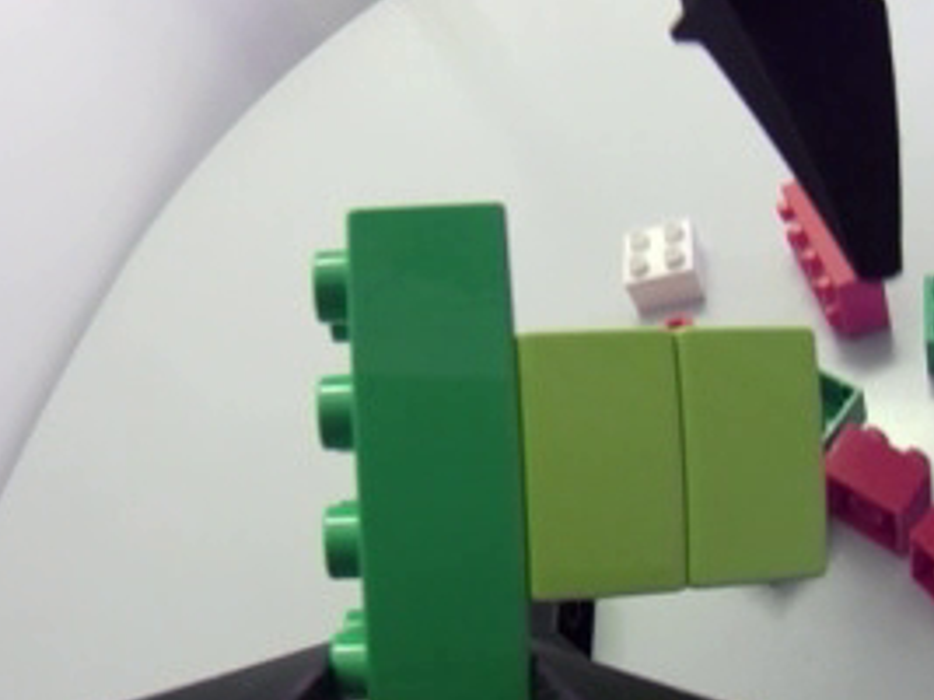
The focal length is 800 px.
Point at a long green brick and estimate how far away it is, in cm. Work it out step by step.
Pixel: (411, 292)
Endpoints: (357, 476), (518, 468)
Size in the image = sqrt((518 - 357)**2 + (476 - 468)**2) = 161 px
Actual size ~ 2.0 cm
Depth = focal length * actual size / size in the image = 800 * 2.0 / 161 = 9.9 cm
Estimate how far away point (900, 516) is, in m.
0.197
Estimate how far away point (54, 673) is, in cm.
42.9
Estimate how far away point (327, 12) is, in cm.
101.8
